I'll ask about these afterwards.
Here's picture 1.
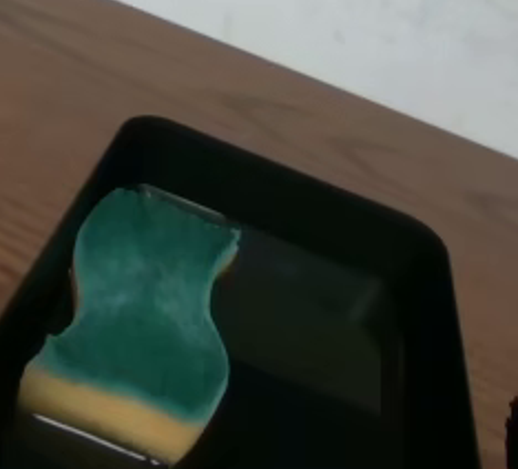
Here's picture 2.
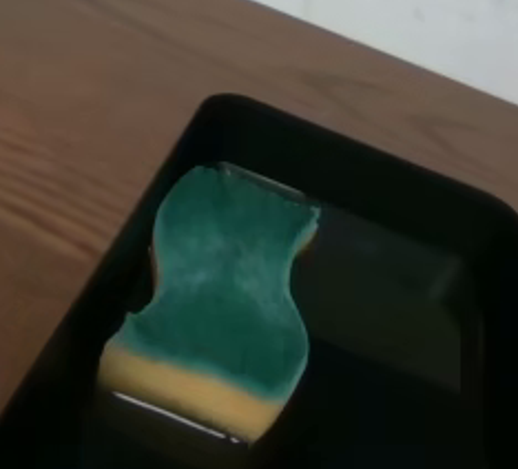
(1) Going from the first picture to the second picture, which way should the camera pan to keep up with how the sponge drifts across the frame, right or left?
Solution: Right
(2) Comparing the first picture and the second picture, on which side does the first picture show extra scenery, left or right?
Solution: Right
